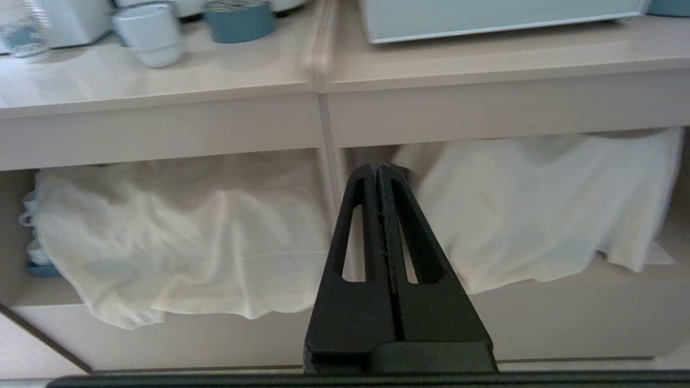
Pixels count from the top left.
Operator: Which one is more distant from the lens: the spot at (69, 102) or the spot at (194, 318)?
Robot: the spot at (194, 318)
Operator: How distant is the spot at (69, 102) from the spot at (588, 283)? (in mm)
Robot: around 992 mm
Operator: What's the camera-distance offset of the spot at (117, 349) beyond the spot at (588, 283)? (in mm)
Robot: around 217 mm
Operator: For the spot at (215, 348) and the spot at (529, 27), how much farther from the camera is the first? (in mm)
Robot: around 468 mm
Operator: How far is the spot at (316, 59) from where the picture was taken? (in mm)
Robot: around 438 mm
